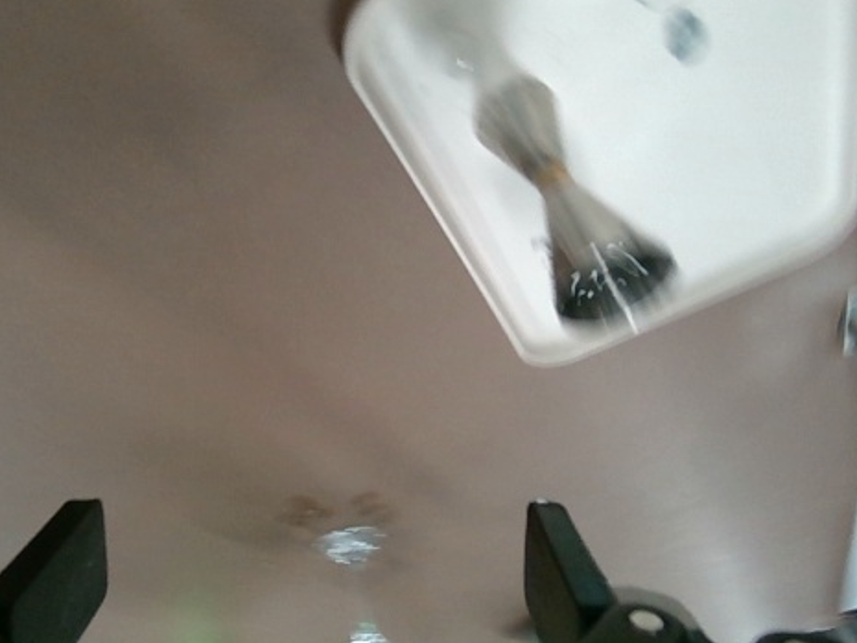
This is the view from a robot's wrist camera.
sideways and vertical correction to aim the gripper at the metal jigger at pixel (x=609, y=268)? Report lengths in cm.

Just 10.0cm right and 5.6cm up.

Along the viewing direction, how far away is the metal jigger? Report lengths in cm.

The metal jigger sits about 25.7cm away.

